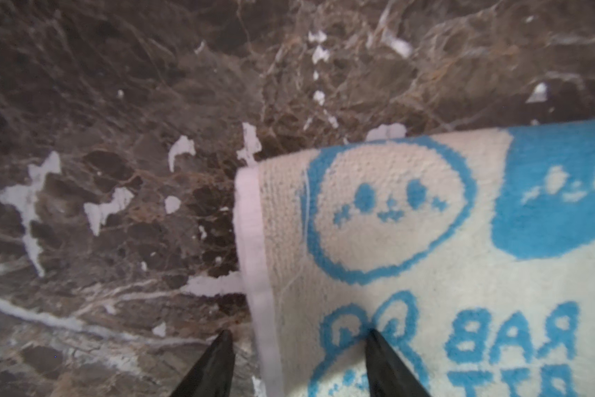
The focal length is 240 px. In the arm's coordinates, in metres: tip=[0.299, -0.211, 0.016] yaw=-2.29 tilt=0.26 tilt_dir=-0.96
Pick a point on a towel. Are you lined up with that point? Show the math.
Towel: at (465, 242)
Where the gripper would land: (295, 345)
Offset right in the image ≈ 0.056 m
Offset up in the image ≈ 0.042 m
Image right, in the arm's axes = (cos(yaw), sin(yaw)) = (cos(-2.29), sin(-2.29)) = (-0.659, -0.752)
Image up, in the arm's axes = (-sin(yaw), cos(yaw)) = (0.752, -0.659)
Move = offset right * image right + offset up * image up = 0.056 * (-0.659, -0.752) + 0.042 * (0.752, -0.659) = (-0.005, -0.070) m
Target = tip + move = (0.299, -0.211) + (-0.005, -0.070) = (0.294, -0.281) m
Distance to move = sqrt((-0.005)^2 + (-0.070)^2) = 0.070 m
Lined up (within 0.02 m)? 0.070 >= 0.02, so no
